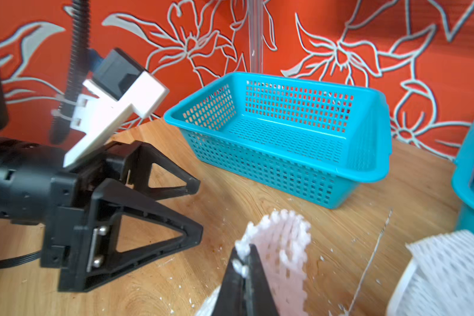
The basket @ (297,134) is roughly 34 cm across.
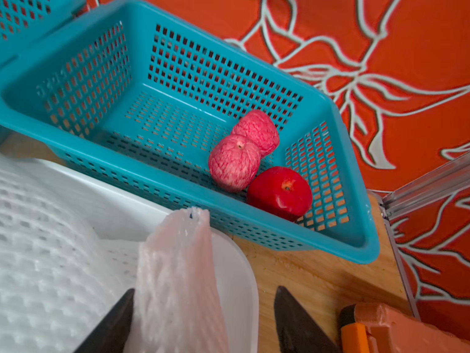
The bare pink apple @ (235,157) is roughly 6 cm across.
